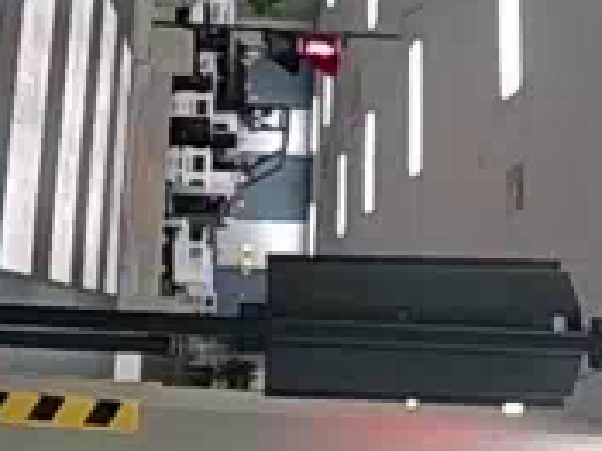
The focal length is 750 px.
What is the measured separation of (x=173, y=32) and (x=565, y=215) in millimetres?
4458

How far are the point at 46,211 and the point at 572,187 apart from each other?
2735 mm

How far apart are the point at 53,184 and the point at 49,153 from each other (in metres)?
0.196

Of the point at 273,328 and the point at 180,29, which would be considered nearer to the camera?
the point at 273,328

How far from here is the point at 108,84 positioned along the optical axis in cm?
564.5

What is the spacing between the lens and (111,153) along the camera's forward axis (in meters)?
5.929

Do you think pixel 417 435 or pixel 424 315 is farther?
pixel 417 435

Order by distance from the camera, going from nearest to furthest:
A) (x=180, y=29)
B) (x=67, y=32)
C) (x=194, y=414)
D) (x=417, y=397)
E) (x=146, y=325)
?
(x=146, y=325) → (x=417, y=397) → (x=194, y=414) → (x=67, y=32) → (x=180, y=29)

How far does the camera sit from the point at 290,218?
9034mm

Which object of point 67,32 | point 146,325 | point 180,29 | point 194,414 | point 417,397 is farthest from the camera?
point 180,29

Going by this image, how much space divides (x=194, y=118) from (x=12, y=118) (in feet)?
16.384

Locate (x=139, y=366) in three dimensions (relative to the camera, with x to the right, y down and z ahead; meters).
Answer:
(-1.841, 1.594, 8.291)

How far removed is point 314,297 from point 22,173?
2298 mm

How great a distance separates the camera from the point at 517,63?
15.338 ft

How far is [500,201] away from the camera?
4.926m

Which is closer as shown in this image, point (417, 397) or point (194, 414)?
point (417, 397)

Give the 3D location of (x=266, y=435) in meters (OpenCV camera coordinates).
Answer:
(-0.119, 0.662, 2.388)

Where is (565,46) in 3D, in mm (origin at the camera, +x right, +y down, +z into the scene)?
(1316, -915, 4049)

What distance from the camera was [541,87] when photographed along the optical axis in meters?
4.333

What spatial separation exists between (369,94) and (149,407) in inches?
239.92

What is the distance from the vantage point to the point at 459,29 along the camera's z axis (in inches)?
234.54

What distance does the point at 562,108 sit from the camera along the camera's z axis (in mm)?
4062

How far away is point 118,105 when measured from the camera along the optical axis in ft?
20.263
